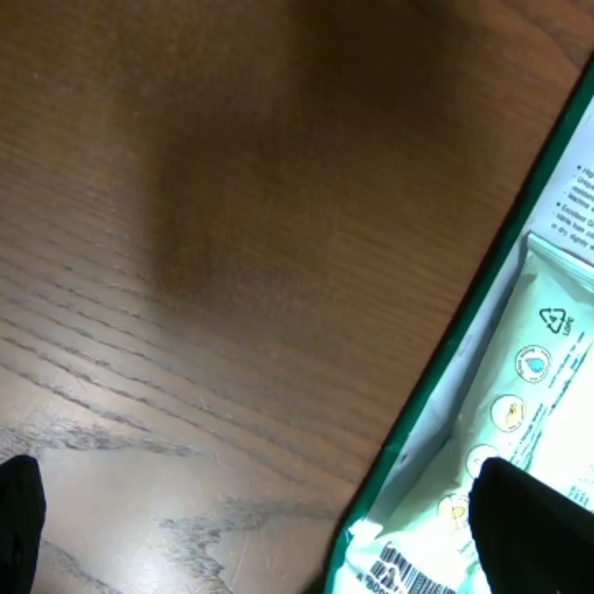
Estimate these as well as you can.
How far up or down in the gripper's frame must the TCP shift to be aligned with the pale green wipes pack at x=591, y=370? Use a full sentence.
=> For the arm to point straight at the pale green wipes pack at x=591, y=370, its up/down shift in the gripper's own frame is 0.031m down.
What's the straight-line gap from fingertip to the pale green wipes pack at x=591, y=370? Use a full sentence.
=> The pale green wipes pack at x=591, y=370 lies roughly 0.148m from the fingertips.
